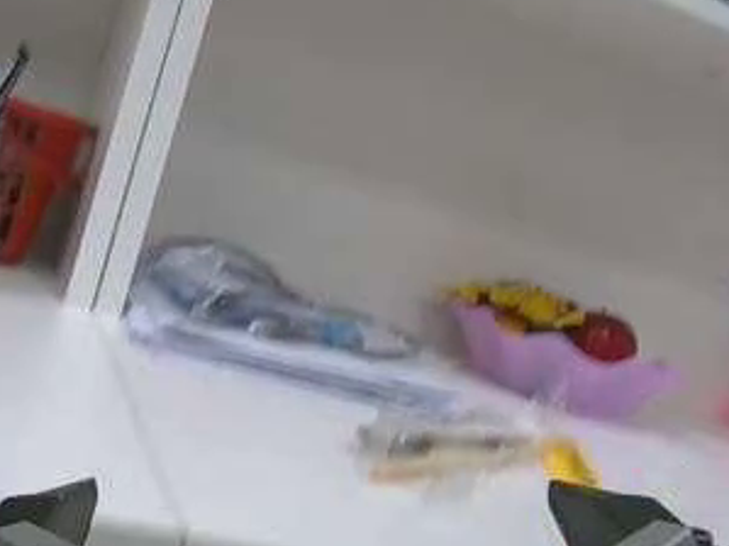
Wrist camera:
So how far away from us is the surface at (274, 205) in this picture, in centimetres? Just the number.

90.2

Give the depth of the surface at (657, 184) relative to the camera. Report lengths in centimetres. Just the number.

104.7

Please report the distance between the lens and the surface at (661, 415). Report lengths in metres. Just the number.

1.023

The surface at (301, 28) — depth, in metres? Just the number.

0.877

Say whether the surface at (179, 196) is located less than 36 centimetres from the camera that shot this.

No.

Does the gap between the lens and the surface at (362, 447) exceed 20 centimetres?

Yes.

